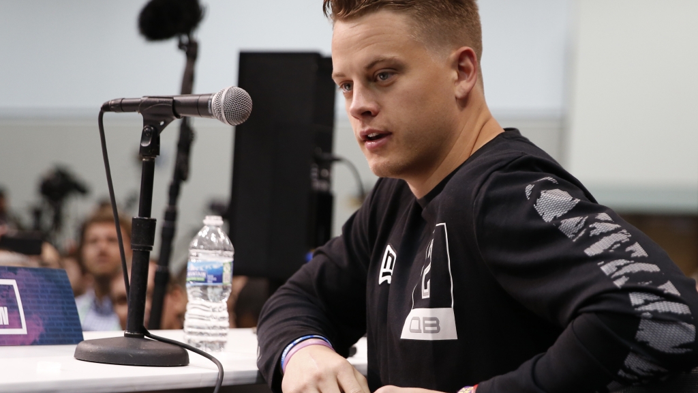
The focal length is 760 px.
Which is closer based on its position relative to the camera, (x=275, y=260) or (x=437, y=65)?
(x=437, y=65)

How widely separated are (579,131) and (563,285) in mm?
3222

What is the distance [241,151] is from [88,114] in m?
3.36

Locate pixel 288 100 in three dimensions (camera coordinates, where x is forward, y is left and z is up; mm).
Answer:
(1773, 140, 223)

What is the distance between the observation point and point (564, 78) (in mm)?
3983

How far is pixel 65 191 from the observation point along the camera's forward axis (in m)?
4.64

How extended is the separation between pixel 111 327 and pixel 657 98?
2.80 meters

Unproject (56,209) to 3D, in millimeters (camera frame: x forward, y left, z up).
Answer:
(4631, 1777, -80)

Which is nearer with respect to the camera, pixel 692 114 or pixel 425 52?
pixel 425 52

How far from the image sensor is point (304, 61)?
176 centimetres

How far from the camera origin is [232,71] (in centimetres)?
454

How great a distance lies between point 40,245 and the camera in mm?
1784

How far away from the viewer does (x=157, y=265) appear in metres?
1.90

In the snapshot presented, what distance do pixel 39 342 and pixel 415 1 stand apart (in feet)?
2.54

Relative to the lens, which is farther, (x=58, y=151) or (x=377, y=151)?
(x=58, y=151)

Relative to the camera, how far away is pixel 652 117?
3.76m

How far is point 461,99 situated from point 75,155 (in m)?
4.10

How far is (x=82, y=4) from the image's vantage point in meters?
4.90

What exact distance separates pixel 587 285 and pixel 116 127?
4.13 metres

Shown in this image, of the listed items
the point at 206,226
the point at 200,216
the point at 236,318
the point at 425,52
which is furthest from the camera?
the point at 200,216

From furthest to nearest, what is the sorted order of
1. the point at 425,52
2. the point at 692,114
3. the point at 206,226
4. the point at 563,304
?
the point at 692,114, the point at 206,226, the point at 425,52, the point at 563,304

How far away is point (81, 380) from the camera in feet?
3.01

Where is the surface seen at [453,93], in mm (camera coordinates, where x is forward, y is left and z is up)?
(1081, -149, 147)
